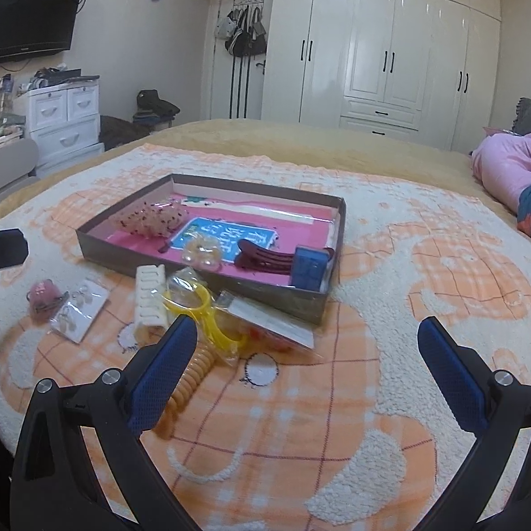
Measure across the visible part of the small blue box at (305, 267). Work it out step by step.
Actual size ≈ 3.2 cm
Endpoints: (291, 265), (326, 272)
Size in the image = sqrt((326 - 291)^2 + (272 - 265)^2) = 36 px
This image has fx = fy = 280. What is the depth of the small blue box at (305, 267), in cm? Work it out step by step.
Distance from the camera = focal length * actual size / size in the image = 280 * 3.2 / 36 = 24.9 cm
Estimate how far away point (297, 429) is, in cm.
14.2
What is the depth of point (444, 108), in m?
2.26
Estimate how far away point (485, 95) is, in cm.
209.6
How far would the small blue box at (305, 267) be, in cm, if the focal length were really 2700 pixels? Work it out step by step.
Distance from the camera = focal length * actual size / size in the image = 2700 * 3.2 / 36 = 240.0 cm
